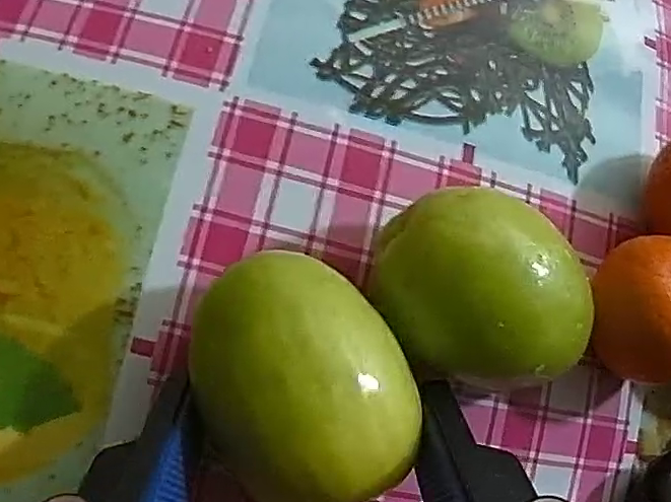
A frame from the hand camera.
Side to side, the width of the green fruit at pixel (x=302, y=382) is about 0.037m.
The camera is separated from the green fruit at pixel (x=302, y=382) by 0.098m.
